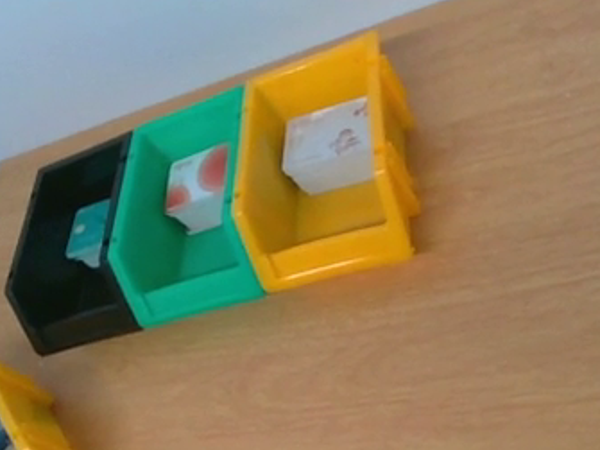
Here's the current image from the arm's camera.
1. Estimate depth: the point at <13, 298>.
Approx. 61.9 centimeters
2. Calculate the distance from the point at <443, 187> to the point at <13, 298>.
Approx. 37.9 centimeters
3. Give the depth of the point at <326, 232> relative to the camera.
Approx. 56.9 centimeters
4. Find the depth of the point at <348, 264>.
Approx. 50.4 centimeters
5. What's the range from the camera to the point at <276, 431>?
Approx. 49.4 centimeters
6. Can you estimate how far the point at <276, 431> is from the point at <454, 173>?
Approx. 23.5 centimeters
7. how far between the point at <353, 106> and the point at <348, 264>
Approx. 14.1 centimeters
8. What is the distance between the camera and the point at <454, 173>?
Approx. 54.1 centimeters
